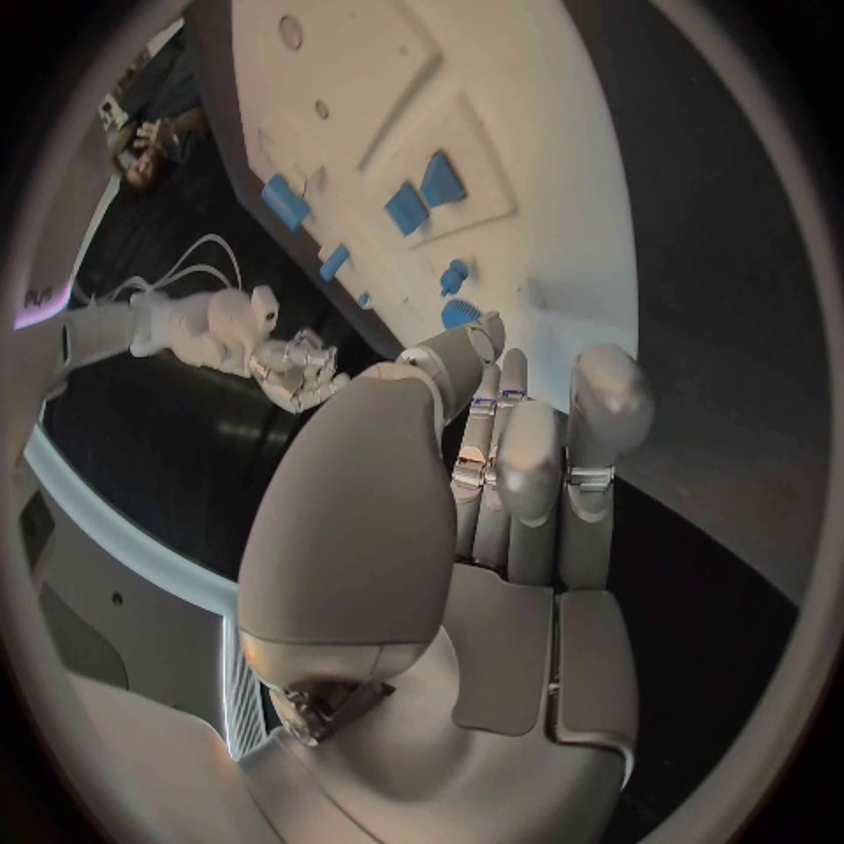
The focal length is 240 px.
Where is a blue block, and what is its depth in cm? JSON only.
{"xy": [408, 211], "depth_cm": 12.3}
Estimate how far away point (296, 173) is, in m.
0.152
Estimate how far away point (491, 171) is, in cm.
8.4
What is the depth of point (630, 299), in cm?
8.5
